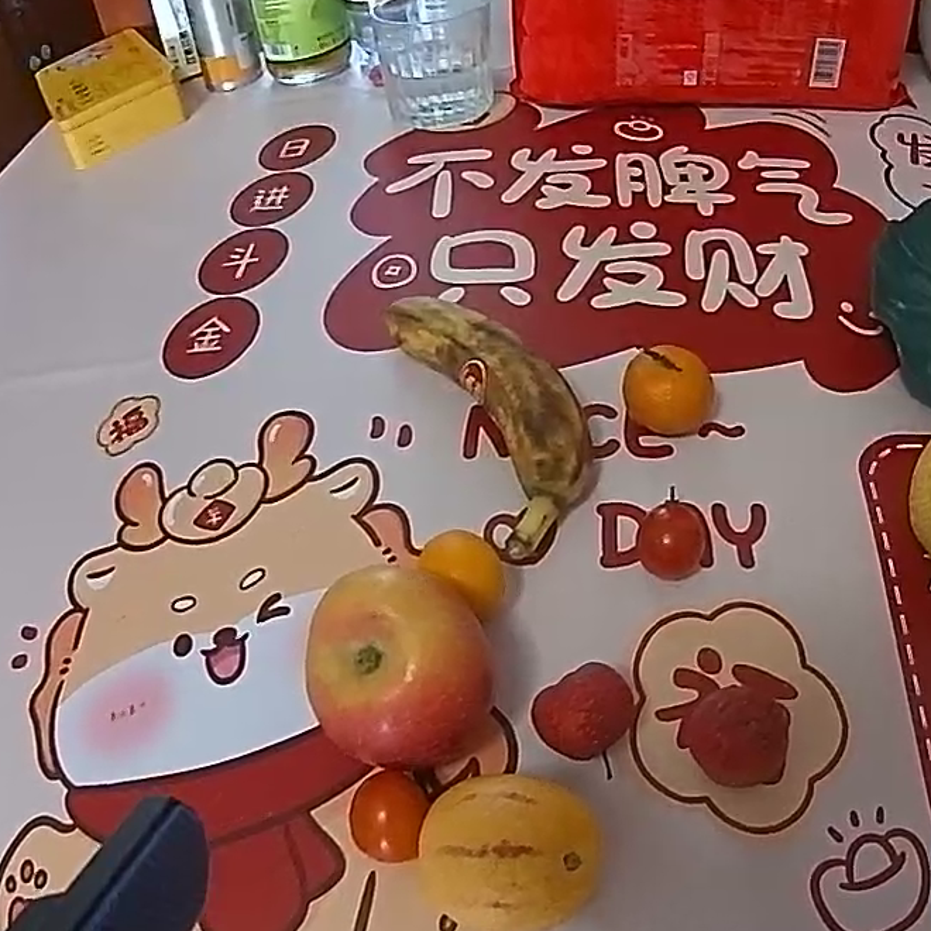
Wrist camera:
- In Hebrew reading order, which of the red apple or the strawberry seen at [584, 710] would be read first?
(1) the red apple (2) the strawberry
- (2)
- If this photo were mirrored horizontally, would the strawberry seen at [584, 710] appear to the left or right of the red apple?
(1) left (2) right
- (1)
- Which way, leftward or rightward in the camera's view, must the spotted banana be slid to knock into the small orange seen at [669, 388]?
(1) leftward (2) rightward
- (2)
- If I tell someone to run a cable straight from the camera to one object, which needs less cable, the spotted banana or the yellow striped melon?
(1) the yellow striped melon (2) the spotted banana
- (1)
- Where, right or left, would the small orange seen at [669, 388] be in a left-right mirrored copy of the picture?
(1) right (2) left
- (2)
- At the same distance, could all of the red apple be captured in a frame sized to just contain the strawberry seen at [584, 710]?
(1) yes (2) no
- (2)
